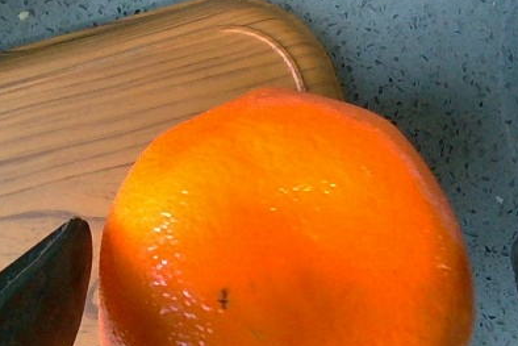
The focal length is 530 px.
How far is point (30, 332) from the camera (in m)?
0.079
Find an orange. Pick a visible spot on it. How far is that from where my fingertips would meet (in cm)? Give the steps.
Where the fingertips would meet: at (296, 238), depth ≈ 10.2 cm
Orange: at (287, 284), depth ≈ 8.2 cm
Forward = object depth − fingertip depth = 8.2 − 10.2 = -2.0 cm
Right of the fingertips ≈ -0.3 cm
Down from the fingertips ≈ 0.3 cm
Total distance = √(forward² + right² + down²) = √((-2.0)² + (-0.3)² + 0.3²) = 2.0 cm
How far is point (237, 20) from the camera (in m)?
0.158
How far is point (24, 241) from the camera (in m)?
0.144
